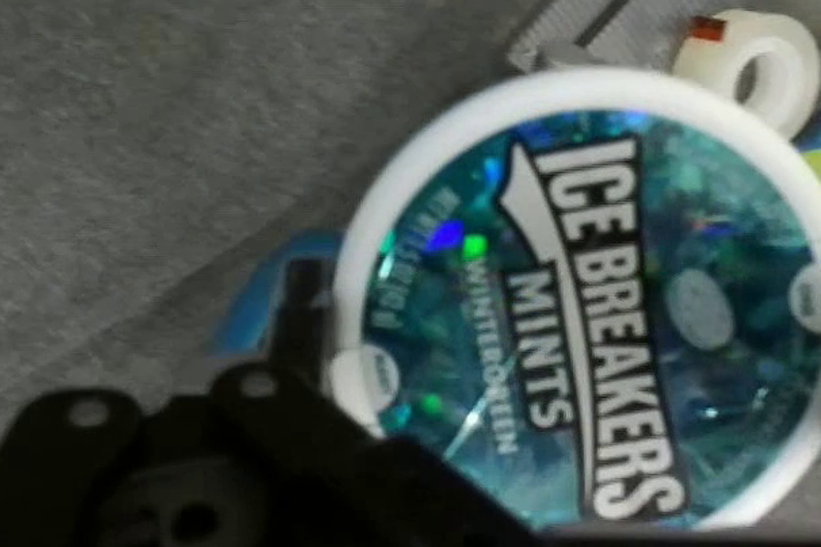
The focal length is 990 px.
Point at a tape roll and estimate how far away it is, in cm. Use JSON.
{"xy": [756, 45], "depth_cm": 36.0}
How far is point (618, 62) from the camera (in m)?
0.36
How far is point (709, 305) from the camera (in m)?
0.14
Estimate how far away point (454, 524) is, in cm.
8.8
